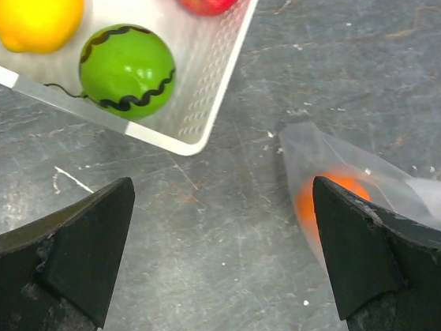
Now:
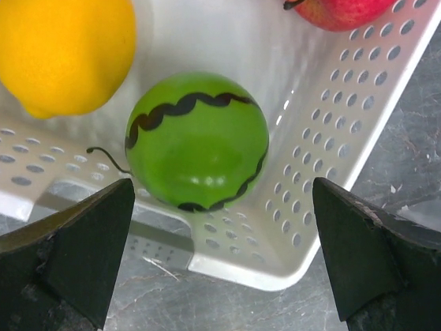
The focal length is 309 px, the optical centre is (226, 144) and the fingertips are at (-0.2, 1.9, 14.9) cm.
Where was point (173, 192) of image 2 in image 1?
[116, 84]
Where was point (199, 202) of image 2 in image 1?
[134, 94]
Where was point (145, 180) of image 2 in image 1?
[95, 85]
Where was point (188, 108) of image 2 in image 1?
[125, 31]
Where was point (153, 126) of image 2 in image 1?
[103, 41]
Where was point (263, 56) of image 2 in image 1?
[169, 36]
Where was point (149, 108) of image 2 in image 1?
[99, 34]
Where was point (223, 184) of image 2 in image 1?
[150, 75]
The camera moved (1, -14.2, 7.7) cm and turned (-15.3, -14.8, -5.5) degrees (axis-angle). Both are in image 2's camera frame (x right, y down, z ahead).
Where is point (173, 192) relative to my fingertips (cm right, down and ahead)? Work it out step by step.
In image 1: (116, 84)
Lens distortion: small
Without the rotation = (116, 84) rotated by (15.3, 14.8, 5.5) degrees = (205, -10)
Disparity in y = -10 - 192 = -202 px
Pixels from centre = -10 - 144 = -154 px
Depth = (focal length * move down - pixels from centre * move ahead) / disparity = (309 * (-14.2) - (-154) * 7.7) / (-202) = (-4387.8 - (-1185.8)) / (-202) = -3202 / (-202) = 15.9 cm
Right of the camera = (x - centre x) * depth / focal length = (173 - 226) * 15.9 / 309 = -2.7 cm
Down from the camera = (y - centre y) * depth / focal length = (192 - 144) * 15.9 / 309 = 2.5 cm
Offset = (right, down, depth) - fingertips = (-2.7, 2.5, 15.9) - (-0.2, 1.9, 14.9) = (-2.5, 0.6, 1.0) cm
Between the fingers? maybe
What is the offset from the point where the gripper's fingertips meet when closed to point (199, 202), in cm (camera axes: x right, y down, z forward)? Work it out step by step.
In image 1: (134, 94)
Lens distortion: small
Without the rotation = (134, 94) rotated by (15.3, 14.8, 5.5) degrees = (222, 2)
Disparity in y = 2 - 202 = -200 px
Pixels from centre = 2 - 144 = -142 px
Depth = (focal length * move down - pixels from centre * move ahead) / disparity = (309 * (-14.2) - (-142) * 7.7) / (-200) = (-4387.8 - (-1093.4)) / (-200) = -3294.4 / (-200) = 16.5 cm
Right of the camera = (x - centre x) * depth / focal length = (199 - 226) * 16.5 / 309 = -1.4 cm
Down from the camera = (y - centre y) * depth / focal length = (202 - 144) * 16.5 / 309 = 3.1 cm
Offset = (right, down, depth) - fingertips = (-1.4, 3.1, 16.5) - (-0.2, 1.9, 14.9) = (-1.2, 1.2, 1.6) cm
Between the fingers? no
